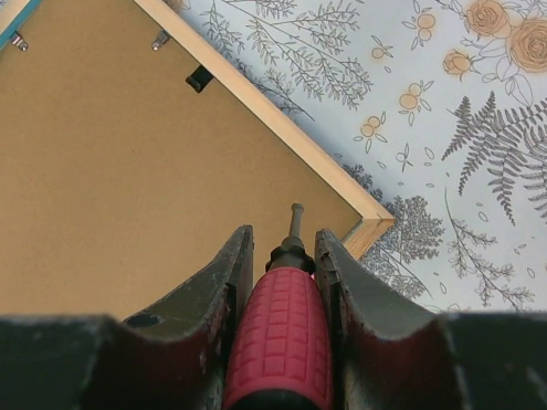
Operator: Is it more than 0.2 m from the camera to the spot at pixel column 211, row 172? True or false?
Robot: True.
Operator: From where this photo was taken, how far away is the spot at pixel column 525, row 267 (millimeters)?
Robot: I'd estimate 303 mm.
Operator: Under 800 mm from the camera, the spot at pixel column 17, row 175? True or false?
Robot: True.
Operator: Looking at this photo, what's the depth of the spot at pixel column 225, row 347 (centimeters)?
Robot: Around 8.2 cm.
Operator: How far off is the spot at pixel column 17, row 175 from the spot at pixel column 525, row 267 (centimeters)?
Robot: The distance is about 39.6 cm.
